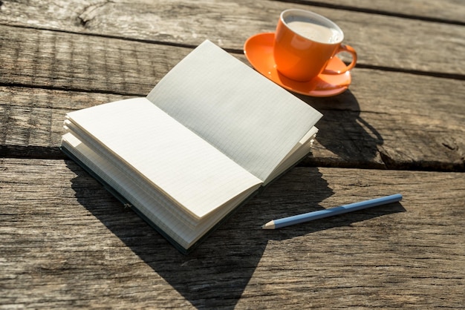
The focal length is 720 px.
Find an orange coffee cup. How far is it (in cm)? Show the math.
Location: (307, 45)
Edge pixels: (275, 34), (356, 61)
Apparent size = √((356 - 275)² + (61 - 34)²) = 85 px
Real size ≈ 10.3 cm
Depth = focal length · real size / apparent size = 720 · 10.3 / 85 = 87.2 cm
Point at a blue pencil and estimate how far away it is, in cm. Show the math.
Location: (331, 211)
Edge pixels: (261, 226), (401, 196)
Apparent size = √((401 - 261)² + (226 - 196)²) = 143 px
Real size ≈ 14.2 cm
Depth = focal length · real size / apparent size = 720 · 14.2 / 143 = 71.5 cm
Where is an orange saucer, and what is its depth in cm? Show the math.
Location: (308, 88)
Edge pixels: (244, 49), (345, 90)
Apparent size = √((345 - 244)² + (90 - 49)²) = 109 px
Real size ≈ 13.7 cm
Depth = focal length · real size / apparent size = 720 · 13.7 / 109 = 90.5 cm
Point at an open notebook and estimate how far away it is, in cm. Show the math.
Location: (193, 143)
Edge pixels: (84, 167), (320, 114)
Apparent size = √((320 - 84)² + (167 - 114)²) = 242 px
Real size ≈ 23.5 cm
Depth = focal length · real size / apparent size = 720 · 23.5 / 242 = 69.9 cm
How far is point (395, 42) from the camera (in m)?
1.088
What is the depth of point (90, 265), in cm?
62.5
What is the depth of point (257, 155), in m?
0.714
